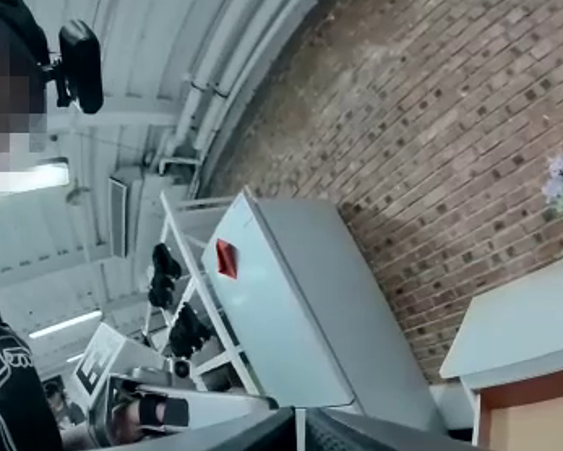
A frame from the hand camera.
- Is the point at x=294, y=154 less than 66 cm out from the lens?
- No
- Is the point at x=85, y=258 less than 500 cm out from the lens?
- Yes
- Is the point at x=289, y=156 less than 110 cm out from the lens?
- No
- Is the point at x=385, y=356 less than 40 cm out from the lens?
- No
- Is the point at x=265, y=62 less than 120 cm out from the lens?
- No
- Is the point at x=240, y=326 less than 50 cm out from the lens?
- No
